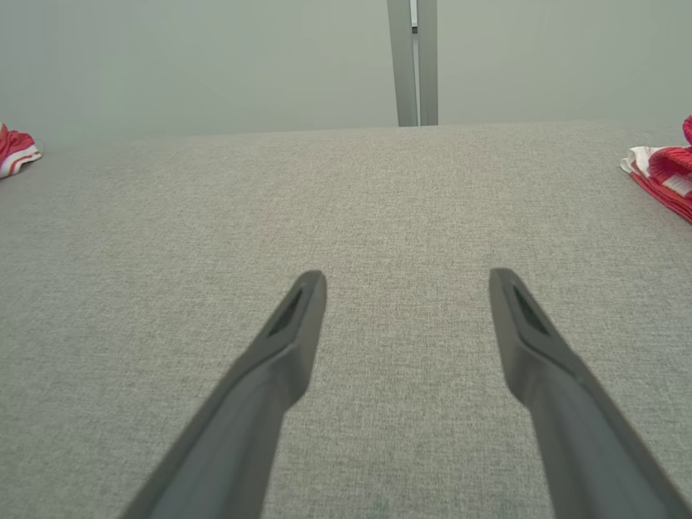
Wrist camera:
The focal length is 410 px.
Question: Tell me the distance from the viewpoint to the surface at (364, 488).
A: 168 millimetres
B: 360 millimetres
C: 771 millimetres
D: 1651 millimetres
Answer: A

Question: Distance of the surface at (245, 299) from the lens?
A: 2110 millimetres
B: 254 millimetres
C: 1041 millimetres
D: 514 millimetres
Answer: B

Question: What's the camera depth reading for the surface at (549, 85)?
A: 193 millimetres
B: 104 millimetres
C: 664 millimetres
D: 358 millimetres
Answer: C

